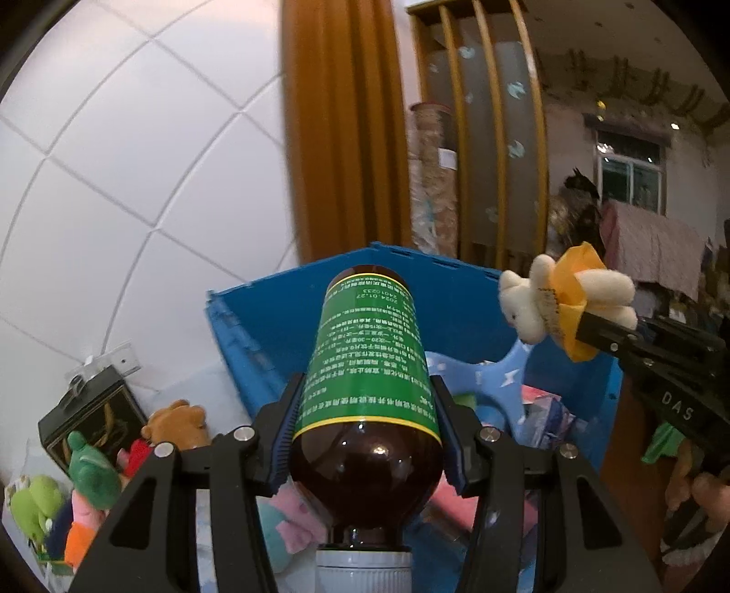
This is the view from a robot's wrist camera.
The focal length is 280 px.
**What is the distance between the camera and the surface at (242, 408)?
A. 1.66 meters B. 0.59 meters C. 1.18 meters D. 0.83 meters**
B

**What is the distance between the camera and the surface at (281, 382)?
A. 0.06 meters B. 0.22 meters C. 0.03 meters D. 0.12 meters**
B

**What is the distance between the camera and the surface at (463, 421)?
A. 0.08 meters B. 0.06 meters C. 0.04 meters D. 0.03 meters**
A

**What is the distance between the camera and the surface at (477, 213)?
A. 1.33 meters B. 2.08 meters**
A

